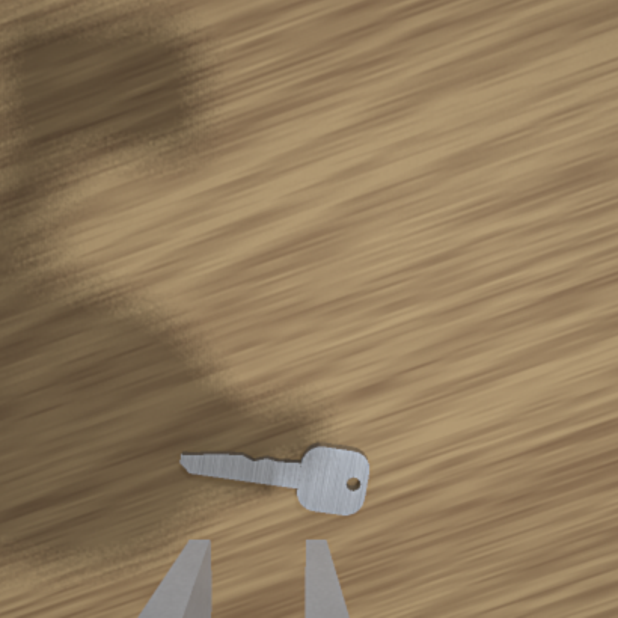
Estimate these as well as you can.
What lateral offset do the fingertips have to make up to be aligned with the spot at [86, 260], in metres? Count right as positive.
-0.049
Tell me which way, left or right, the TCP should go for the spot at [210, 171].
left
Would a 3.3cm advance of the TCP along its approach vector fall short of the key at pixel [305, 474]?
Yes.
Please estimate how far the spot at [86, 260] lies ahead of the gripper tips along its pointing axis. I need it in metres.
0.050
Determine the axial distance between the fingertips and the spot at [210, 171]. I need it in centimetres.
4.9
